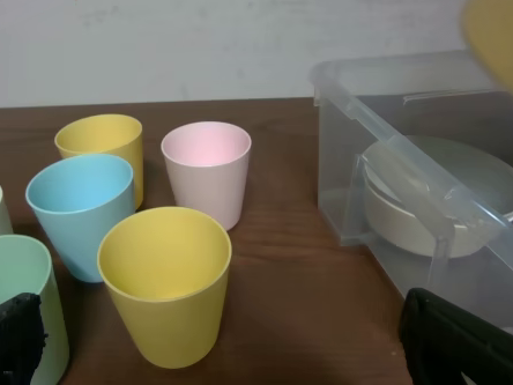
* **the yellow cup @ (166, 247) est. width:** 6.9 centimeters
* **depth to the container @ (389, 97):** 33.8 centimeters
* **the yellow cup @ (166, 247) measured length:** 9.7 centimeters
